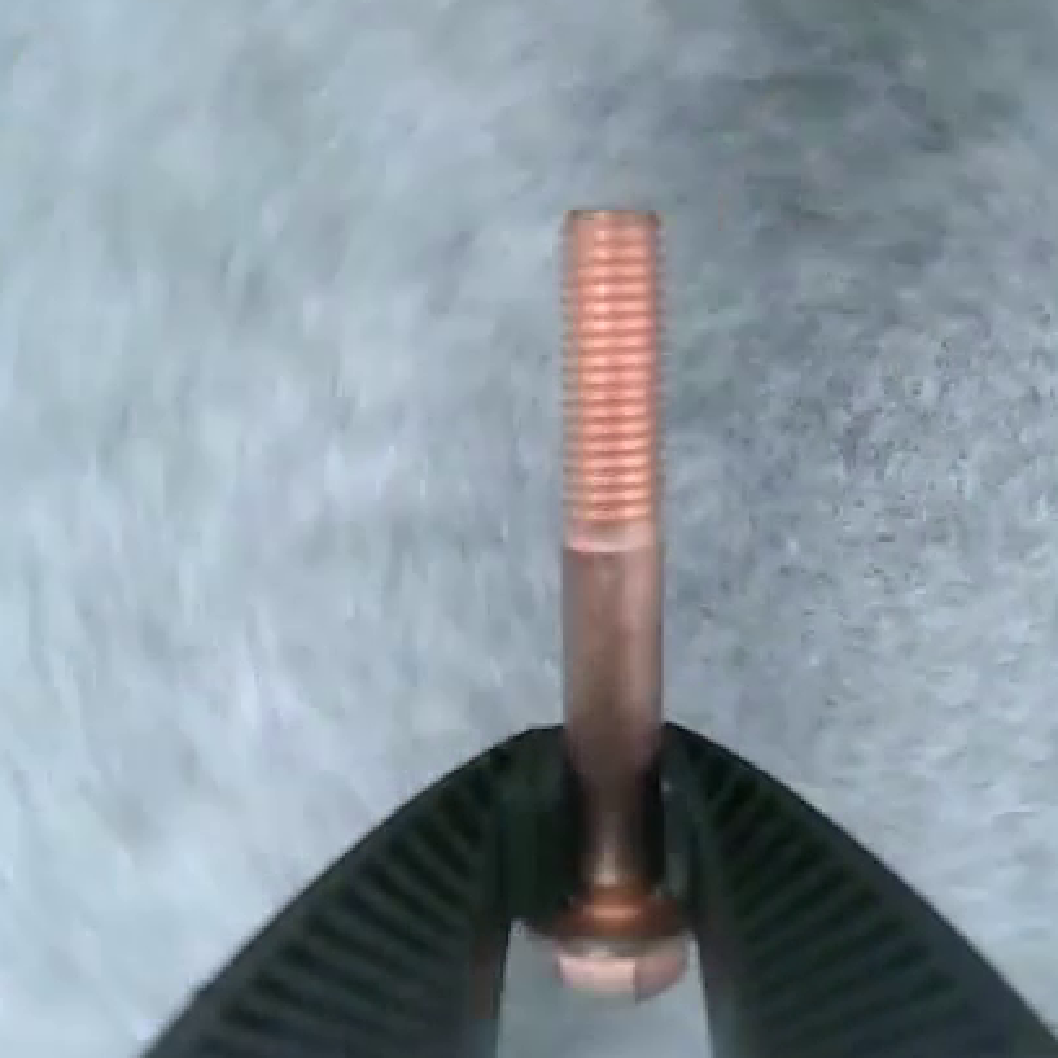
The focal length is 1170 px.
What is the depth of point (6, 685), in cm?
22.0
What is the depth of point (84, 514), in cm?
21.1
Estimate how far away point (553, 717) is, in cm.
22.9
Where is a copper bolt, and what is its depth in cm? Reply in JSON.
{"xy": [610, 250], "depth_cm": 11.5}
